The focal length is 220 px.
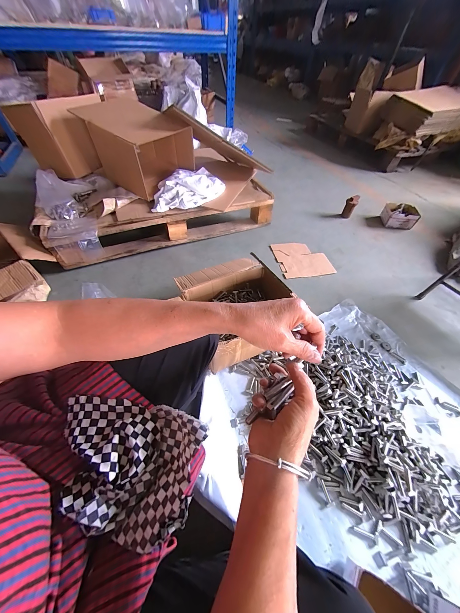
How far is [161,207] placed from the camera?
1011 millimetres

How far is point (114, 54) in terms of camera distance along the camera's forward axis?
1730mm

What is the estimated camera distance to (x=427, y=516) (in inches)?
20.12

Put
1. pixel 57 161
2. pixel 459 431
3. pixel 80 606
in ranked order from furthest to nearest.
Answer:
pixel 57 161
pixel 459 431
pixel 80 606

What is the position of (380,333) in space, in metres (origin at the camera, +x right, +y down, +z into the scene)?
(0.577, 0.102, 0.843)

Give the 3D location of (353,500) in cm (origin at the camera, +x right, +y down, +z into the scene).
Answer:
(29.7, 46.8, 53.0)

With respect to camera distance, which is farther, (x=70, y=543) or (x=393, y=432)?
(x=393, y=432)

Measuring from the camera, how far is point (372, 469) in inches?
21.71

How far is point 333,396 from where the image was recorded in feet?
2.038

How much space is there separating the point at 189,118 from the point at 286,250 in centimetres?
72.7

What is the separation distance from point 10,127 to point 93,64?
0.822 metres

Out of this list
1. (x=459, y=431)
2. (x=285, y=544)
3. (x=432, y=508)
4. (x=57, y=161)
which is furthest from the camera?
(x=57, y=161)

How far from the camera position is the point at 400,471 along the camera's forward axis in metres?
0.529

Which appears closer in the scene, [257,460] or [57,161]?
[257,460]

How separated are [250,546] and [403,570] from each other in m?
0.577

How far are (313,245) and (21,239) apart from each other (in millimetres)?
1350

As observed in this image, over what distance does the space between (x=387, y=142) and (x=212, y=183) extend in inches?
68.97

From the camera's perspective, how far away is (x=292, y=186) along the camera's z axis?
1628 millimetres

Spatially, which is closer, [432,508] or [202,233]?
[432,508]

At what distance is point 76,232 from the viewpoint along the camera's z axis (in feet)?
2.968

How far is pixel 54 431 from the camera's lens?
0.281 metres

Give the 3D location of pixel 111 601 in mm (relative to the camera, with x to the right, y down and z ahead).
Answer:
(-116, 287, 214)

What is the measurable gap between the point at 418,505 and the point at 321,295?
0.681 meters
